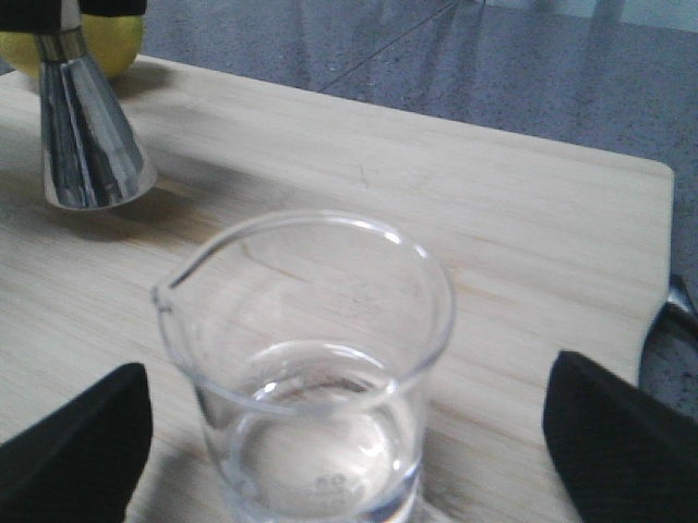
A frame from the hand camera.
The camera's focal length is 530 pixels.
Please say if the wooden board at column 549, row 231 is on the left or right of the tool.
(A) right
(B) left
A
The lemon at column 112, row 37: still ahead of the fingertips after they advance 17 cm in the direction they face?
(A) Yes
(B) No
A
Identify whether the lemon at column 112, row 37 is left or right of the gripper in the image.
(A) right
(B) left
B
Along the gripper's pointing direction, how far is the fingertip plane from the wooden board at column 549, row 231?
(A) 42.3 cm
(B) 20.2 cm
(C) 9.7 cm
C
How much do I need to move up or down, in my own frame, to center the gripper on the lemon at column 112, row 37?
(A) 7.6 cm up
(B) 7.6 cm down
A
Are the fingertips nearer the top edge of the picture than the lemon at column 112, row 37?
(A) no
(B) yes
A
